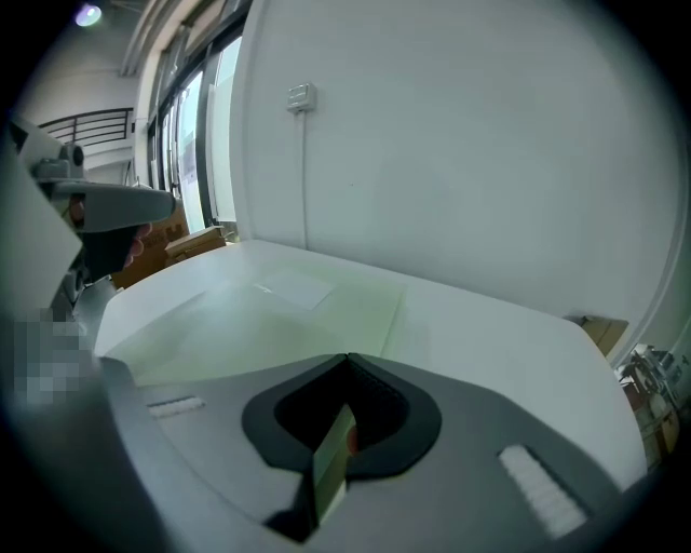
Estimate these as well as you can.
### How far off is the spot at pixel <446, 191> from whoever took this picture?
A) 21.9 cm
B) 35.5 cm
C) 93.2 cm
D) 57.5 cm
B

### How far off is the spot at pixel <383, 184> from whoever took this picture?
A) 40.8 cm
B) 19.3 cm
A

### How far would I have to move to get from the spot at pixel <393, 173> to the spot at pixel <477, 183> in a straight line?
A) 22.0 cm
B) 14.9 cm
A

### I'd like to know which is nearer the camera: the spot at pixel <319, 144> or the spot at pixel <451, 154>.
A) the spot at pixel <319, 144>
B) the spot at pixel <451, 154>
B

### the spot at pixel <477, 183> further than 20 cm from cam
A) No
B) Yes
B

